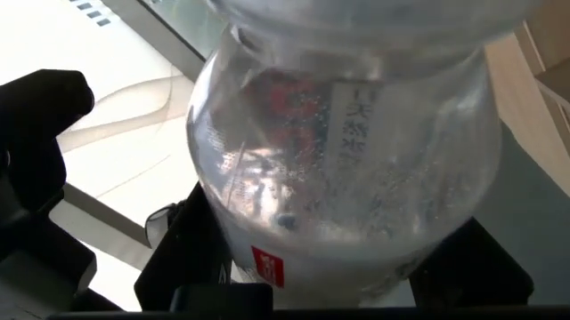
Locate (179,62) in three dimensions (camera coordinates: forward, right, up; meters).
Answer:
(1.170, -0.421, 0.392)

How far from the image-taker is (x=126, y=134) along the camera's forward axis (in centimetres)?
109.6

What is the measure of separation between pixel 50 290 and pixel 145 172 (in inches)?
40.27

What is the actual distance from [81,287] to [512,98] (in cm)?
78.0

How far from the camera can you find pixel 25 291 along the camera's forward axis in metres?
0.170

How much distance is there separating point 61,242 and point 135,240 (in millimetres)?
992

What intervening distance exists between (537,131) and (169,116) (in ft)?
3.799

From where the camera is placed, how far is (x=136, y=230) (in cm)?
106.9

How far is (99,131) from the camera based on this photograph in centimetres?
102.9

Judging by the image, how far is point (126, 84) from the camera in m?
1.098

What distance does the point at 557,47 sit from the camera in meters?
0.508

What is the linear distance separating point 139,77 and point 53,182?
3.623 feet

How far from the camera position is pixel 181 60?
1165mm

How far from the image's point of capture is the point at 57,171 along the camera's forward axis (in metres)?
0.166

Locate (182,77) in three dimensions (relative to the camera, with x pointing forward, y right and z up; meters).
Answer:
(1.204, -0.422, 0.340)

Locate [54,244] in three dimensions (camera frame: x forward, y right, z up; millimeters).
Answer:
(179, -143, -53)

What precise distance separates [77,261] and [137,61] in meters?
1.121

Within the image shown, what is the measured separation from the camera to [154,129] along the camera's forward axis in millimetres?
1148
